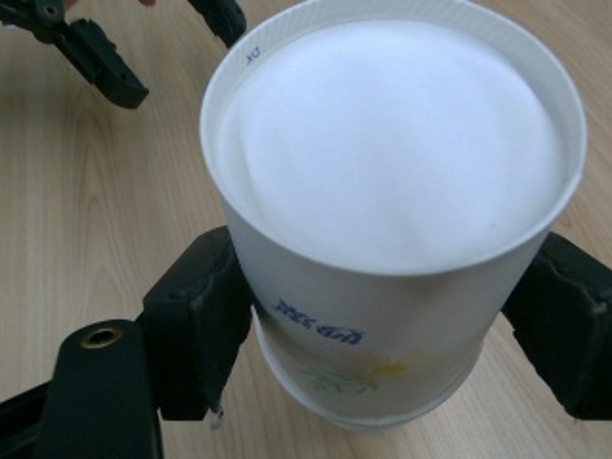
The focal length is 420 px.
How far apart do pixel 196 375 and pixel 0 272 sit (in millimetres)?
273

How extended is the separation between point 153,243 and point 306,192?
0.759 ft

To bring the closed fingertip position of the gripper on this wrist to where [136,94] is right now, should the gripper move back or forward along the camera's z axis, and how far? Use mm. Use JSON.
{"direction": "forward", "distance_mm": 93}

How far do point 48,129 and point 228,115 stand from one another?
0.325 m

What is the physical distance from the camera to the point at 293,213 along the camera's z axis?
67 mm

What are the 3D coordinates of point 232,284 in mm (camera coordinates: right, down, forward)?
(-14, 11, 82)

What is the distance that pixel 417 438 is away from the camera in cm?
20.4

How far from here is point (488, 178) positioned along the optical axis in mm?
66

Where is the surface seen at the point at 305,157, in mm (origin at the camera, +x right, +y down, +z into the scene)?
(0, -12, 71)

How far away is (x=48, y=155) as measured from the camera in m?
0.325

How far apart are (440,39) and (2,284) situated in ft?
0.990

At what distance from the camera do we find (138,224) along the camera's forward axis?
0.938 feet

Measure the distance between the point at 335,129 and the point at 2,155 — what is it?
1.141 feet

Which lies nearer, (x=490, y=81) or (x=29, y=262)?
(x=490, y=81)

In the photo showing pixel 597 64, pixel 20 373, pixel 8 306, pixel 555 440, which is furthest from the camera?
pixel 597 64

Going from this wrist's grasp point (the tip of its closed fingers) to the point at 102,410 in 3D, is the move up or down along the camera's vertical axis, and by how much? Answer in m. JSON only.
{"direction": "down", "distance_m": 0.017}

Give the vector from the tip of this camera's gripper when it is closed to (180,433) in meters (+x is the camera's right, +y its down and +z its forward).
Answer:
(-0.083, 0.099, 0.110)

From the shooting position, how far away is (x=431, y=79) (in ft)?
0.247

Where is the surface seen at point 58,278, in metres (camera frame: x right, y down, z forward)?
(-0.155, 0.031, 0.274)

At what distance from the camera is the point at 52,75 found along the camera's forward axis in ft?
1.208

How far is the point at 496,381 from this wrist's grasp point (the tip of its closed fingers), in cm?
14.9

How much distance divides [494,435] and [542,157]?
18.5cm

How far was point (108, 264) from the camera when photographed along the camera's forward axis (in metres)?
0.275

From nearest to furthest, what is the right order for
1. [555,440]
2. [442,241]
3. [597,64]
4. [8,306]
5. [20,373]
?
[442,241] < [555,440] < [20,373] < [8,306] < [597,64]

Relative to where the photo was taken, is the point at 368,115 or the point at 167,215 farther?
the point at 167,215

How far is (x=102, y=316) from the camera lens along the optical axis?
25.8 cm

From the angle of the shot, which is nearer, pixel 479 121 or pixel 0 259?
pixel 479 121
